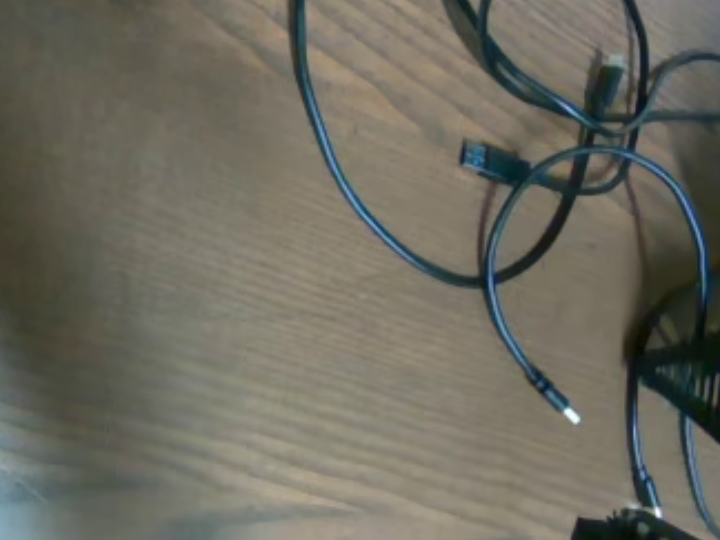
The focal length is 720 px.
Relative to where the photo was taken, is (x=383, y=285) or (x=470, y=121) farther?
(x=470, y=121)

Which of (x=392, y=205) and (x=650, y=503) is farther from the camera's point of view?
(x=650, y=503)

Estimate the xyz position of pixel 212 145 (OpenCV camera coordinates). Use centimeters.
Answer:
(-6.2, -5.2, 29.8)

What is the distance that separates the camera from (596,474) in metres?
0.426

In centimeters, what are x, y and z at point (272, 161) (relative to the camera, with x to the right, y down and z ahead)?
(-3.9, -4.7, 31.4)

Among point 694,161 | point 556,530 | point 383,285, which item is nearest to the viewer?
point 383,285

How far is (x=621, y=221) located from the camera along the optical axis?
0.439 meters

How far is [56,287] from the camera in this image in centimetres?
26.1

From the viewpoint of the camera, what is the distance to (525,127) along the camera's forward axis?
1.305ft

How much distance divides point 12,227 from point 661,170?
1.175ft

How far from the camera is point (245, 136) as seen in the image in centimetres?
30.7

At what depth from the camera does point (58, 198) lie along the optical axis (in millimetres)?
262

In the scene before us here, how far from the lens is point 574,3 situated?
16.51 inches

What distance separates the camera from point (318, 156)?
0.327 m

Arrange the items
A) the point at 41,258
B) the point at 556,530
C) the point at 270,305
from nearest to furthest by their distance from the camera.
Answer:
the point at 41,258, the point at 270,305, the point at 556,530

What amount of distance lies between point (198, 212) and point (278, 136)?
51 millimetres

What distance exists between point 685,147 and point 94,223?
363 millimetres

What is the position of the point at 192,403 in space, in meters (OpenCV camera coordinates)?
(-0.070, 0.055, 0.291)

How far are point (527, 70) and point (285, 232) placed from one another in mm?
170

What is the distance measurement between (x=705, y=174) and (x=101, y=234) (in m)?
0.378

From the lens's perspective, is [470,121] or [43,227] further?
[470,121]

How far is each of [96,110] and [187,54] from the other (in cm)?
4.6

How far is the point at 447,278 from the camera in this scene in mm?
366
